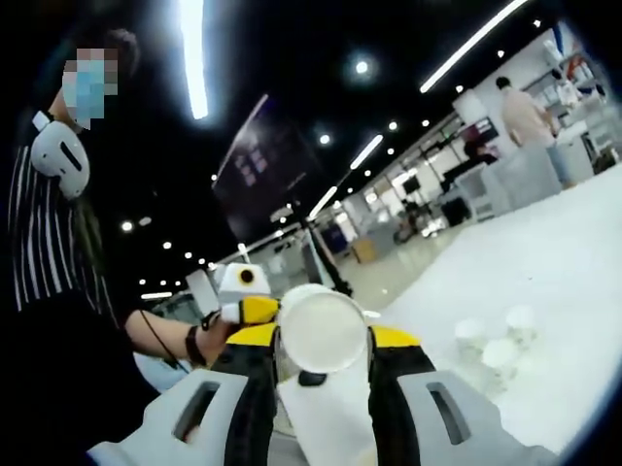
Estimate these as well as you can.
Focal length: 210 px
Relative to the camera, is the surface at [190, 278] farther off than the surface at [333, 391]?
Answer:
yes
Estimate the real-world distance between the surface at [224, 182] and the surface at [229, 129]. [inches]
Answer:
76.6 inches
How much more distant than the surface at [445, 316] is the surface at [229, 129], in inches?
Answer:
70.2 inches
